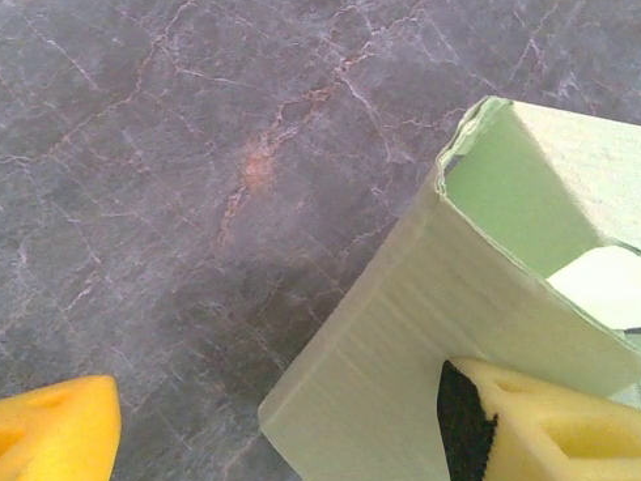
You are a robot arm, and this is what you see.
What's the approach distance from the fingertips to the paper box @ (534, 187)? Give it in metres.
0.021 metres
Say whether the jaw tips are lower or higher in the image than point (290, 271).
Lower
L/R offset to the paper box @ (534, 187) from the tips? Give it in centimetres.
Right 4.9 centimetres
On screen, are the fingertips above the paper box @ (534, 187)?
No
